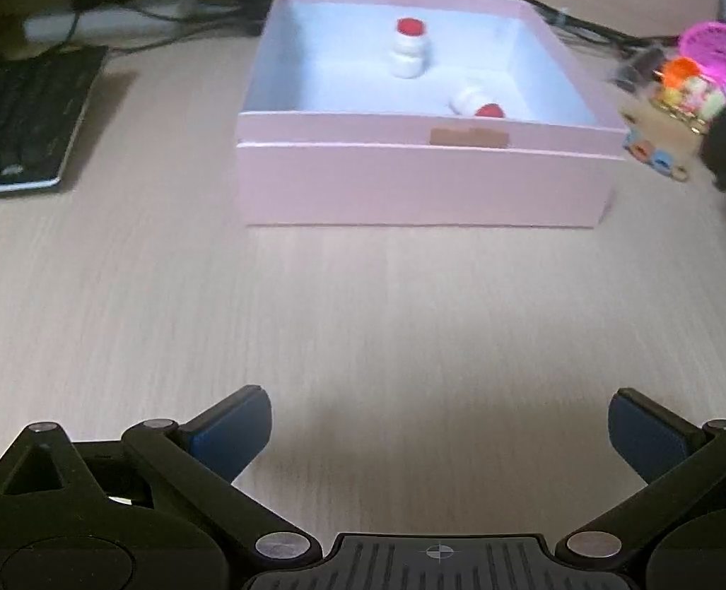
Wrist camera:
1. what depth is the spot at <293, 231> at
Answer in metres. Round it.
0.27 metres
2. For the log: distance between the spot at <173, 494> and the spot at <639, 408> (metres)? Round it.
0.10 metres
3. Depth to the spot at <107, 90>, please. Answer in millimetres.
362 millimetres
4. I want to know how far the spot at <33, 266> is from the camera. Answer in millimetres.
245 millimetres
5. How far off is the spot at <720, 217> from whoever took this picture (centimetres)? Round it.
31 centimetres
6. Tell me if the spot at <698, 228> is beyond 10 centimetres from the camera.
yes
